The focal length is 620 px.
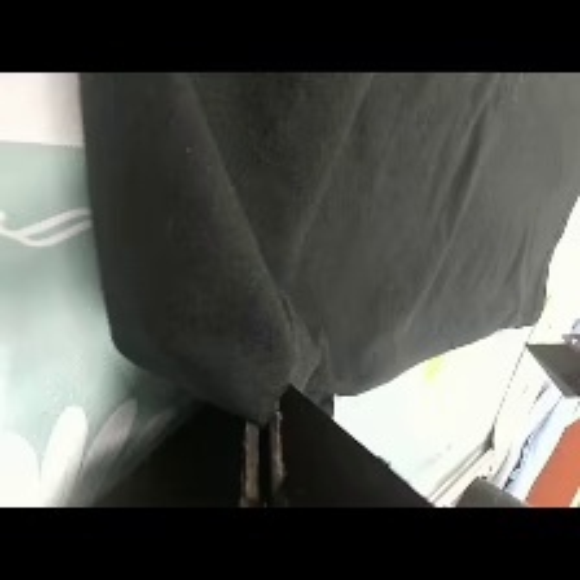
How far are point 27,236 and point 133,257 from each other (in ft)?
0.088

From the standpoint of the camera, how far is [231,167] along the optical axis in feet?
0.633

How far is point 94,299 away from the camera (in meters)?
0.171

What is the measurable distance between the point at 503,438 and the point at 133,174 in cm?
71.5

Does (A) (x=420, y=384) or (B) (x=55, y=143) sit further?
(A) (x=420, y=384)

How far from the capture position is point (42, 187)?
145mm

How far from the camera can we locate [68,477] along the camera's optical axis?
0.622 feet

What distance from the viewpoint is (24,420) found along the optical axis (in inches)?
6.59

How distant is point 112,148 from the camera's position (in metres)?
0.152

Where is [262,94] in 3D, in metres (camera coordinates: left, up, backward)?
(0.002, 0.063, -0.189)

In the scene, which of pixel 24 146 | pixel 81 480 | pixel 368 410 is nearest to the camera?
pixel 24 146

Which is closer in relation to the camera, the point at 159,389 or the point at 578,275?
the point at 159,389

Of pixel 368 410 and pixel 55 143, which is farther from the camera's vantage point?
pixel 368 410

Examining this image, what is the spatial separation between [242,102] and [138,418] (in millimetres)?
106

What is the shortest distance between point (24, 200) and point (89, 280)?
31mm

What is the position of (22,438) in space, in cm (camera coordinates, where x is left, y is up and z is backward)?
(6.8, -3.8, -16.9)

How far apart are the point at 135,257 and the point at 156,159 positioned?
0.085ft

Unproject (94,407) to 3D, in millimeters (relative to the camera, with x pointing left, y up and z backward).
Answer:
(53, -32, -187)

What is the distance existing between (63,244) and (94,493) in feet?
0.294

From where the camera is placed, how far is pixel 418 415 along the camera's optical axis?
0.466m

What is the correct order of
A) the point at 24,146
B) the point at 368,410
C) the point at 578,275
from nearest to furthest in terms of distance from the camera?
the point at 24,146 < the point at 368,410 < the point at 578,275

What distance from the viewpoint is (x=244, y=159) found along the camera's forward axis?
0.641 feet

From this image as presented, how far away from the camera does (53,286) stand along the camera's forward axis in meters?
0.158
